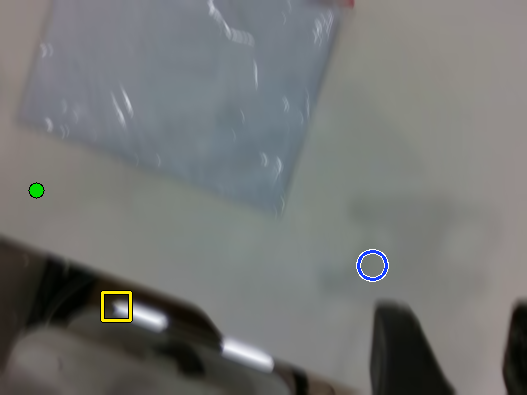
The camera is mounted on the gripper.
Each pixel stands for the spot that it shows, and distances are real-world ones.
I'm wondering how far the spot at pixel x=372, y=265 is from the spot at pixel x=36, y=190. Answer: 14.9 inches
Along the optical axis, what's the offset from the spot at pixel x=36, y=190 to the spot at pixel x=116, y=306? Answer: 21.4 inches
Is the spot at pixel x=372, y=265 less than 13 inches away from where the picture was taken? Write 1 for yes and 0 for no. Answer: 0
